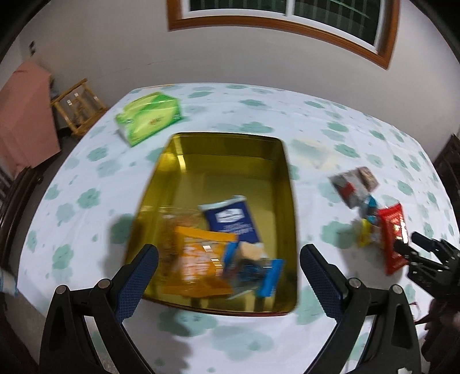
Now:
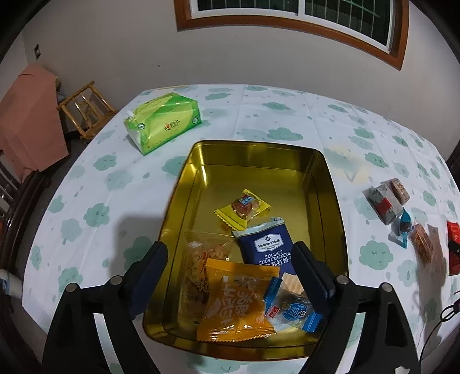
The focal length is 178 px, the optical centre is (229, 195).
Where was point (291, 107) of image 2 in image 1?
[267, 104]
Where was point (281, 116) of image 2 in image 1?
[255, 112]
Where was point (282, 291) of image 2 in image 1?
[238, 255]
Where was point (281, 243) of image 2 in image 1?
[241, 216]
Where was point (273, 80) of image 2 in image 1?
[259, 79]
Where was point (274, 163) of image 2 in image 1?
[241, 151]
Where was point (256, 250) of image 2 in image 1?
[218, 221]
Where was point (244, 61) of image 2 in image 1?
[231, 60]
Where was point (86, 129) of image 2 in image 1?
[78, 126]
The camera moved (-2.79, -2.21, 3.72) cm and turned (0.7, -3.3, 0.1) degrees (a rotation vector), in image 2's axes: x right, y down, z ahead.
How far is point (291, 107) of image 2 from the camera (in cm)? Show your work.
In image 1: (267, 104)
Lens distortion: too large to triangulate
Depth ≈ 37.3 cm
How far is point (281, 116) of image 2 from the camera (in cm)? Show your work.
In image 1: (255, 112)
Lens distortion: too large to triangulate
Depth ≈ 34.8 cm
